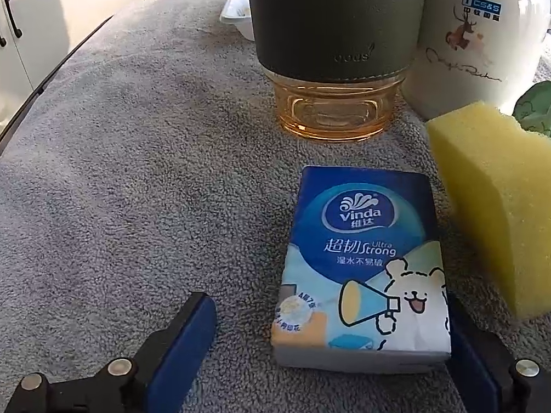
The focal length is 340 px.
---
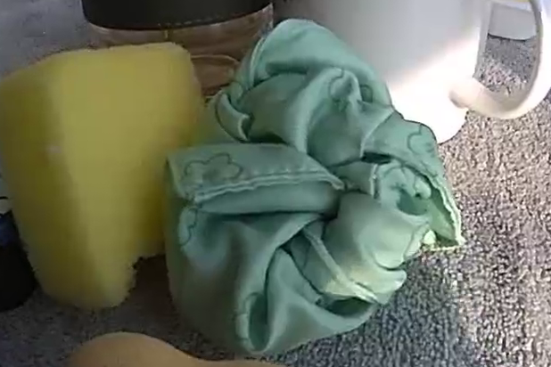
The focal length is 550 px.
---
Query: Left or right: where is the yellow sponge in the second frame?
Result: left
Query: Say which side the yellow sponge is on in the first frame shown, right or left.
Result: right
